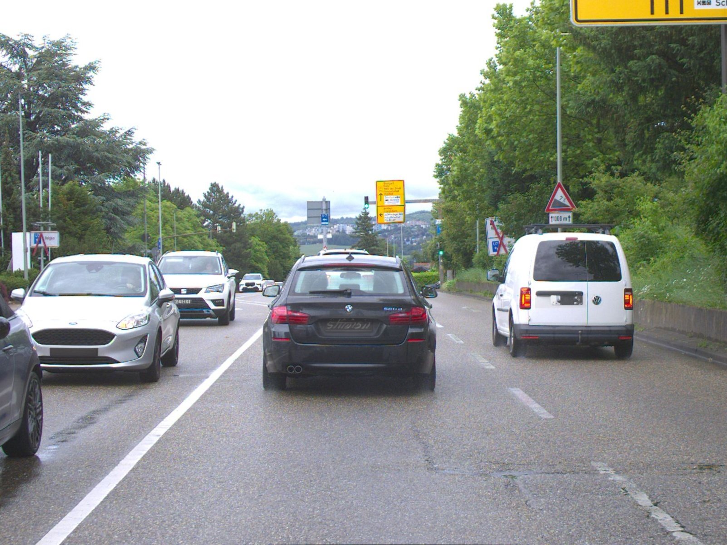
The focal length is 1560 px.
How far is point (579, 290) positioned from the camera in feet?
69.3

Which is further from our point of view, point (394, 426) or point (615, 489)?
point (394, 426)

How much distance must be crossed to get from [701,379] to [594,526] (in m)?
9.73

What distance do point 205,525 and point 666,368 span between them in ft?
38.9

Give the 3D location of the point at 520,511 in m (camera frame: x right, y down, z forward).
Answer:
(0.90, 1.37, 8.94)

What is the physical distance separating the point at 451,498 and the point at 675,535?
160cm

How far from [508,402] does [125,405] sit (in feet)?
12.0

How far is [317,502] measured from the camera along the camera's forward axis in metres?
9.25

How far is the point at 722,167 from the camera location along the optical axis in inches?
897

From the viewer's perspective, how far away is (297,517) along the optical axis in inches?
337

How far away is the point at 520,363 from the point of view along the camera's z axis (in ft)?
66.0

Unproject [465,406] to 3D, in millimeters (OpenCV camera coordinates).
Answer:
(952, 1248, 14563)

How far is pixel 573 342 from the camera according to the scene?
71.9 feet

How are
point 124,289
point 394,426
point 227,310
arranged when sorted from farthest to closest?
point 227,310, point 124,289, point 394,426

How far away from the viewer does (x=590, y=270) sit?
21.1 metres

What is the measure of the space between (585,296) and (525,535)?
43.4ft

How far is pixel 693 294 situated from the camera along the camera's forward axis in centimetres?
2677

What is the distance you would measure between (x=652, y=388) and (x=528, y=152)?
117 feet

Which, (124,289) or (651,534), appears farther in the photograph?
(124,289)

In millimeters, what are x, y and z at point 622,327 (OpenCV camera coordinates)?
(3504, 737, 21061)

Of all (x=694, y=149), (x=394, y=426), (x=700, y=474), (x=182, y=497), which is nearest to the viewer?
(x=182, y=497)

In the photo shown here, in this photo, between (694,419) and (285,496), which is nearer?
(285,496)

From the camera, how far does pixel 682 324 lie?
2763 cm
